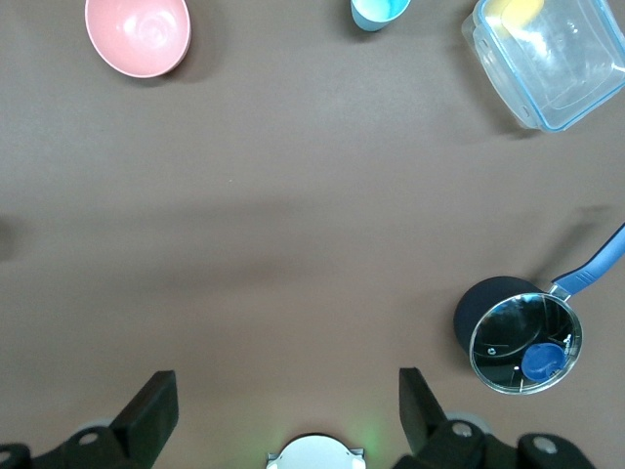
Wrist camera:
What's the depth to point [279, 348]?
65.9 centimeters.
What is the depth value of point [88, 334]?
65.3 centimeters.
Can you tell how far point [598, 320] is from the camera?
64.2 centimeters.
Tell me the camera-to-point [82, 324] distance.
64.9 centimeters.
